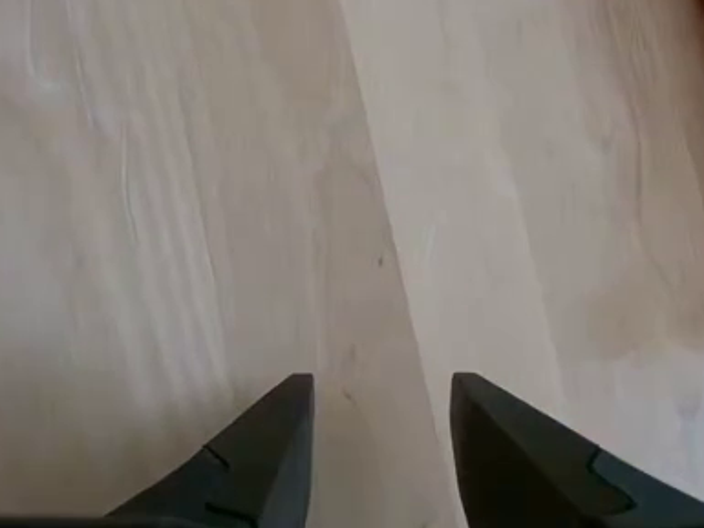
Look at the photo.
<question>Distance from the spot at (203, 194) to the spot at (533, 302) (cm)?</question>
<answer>about 9.6cm</answer>
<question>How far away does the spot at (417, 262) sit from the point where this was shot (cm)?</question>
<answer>about 15.3cm</answer>
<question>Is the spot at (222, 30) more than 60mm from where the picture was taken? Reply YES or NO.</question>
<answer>YES</answer>
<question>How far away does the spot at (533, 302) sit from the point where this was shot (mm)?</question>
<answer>about 170mm</answer>
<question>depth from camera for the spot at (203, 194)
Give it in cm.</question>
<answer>about 12.9cm</answer>
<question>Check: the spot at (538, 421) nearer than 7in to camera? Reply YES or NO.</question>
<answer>YES</answer>
